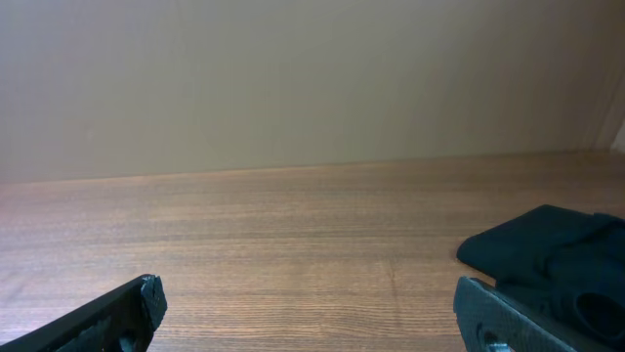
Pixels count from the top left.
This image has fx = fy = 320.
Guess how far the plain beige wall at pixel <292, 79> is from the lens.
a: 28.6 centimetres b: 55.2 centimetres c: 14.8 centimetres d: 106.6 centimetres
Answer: b
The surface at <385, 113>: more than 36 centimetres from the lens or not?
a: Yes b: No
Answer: a
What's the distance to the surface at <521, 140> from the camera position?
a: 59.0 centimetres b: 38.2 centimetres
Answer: a
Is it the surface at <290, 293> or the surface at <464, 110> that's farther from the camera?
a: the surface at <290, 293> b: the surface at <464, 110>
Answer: b
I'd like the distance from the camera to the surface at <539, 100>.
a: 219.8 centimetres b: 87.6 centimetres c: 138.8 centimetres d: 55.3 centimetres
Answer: d
